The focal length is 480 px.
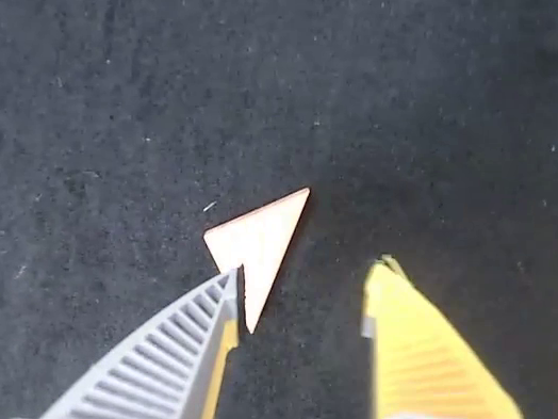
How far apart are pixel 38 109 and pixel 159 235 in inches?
2.00

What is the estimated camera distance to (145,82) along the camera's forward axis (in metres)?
0.14

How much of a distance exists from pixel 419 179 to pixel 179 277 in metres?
0.08

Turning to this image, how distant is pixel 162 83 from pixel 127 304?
0.229ft

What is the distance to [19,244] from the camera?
149mm

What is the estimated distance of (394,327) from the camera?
0.341ft

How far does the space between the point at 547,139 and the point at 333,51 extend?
0.233ft

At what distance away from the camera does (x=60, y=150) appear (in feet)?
0.47

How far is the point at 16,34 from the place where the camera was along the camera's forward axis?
137mm

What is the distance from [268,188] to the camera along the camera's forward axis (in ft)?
0.49

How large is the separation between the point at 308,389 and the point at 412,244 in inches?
2.35

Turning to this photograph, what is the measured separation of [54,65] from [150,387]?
0.327 feet

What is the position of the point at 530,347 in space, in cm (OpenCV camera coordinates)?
(8.4, 4.6, 16.4)

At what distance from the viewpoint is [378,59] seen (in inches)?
5.64

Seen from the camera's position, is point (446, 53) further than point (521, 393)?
No

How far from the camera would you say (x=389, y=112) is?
14.6 centimetres

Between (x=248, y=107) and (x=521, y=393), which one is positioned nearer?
(x=248, y=107)

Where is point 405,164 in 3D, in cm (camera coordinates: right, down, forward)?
(3.9, -1.4, 15.0)

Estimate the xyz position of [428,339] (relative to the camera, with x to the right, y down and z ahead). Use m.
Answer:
(0.030, 0.026, 0.100)

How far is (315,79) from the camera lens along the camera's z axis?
144 millimetres
